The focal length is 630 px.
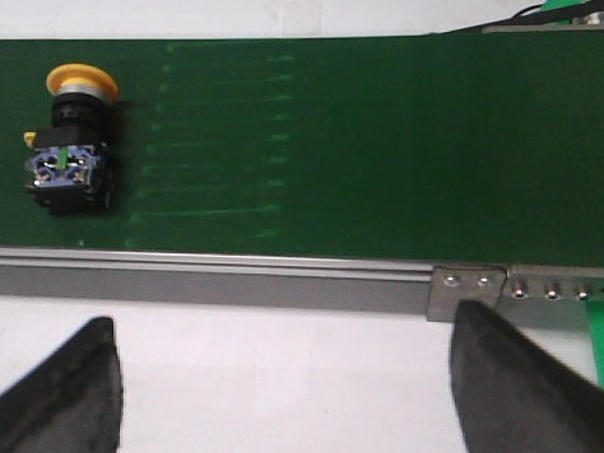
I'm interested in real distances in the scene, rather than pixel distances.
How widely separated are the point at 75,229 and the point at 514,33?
0.890ft

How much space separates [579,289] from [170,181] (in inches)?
8.31

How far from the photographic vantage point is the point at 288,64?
37.0cm

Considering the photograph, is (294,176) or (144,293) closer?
(294,176)

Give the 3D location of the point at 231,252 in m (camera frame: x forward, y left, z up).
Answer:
(0.316, 0.036, -0.013)

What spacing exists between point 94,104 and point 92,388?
27.2cm

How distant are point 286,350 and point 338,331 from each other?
0.032m

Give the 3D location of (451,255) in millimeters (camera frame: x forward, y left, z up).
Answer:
(305, -72, -13)

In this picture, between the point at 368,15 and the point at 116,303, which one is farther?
the point at 368,15

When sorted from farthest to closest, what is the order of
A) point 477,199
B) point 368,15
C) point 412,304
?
1. point 368,15
2. point 412,304
3. point 477,199

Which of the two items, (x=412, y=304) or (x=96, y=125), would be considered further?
(x=412, y=304)

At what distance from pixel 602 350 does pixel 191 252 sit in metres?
0.208

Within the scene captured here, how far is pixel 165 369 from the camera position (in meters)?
0.364

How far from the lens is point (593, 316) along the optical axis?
0.328 m

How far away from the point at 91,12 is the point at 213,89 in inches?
8.26

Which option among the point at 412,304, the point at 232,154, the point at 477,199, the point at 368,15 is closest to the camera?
the point at 477,199

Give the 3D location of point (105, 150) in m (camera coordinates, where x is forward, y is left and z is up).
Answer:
(0.333, 0.106, 0.041)

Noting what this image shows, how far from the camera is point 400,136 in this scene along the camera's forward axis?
0.340 meters

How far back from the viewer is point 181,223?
0.326 meters

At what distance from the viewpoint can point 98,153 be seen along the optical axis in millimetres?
326

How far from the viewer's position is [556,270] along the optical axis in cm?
29.7

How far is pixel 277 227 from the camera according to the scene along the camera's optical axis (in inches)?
12.60

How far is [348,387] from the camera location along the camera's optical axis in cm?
35.2
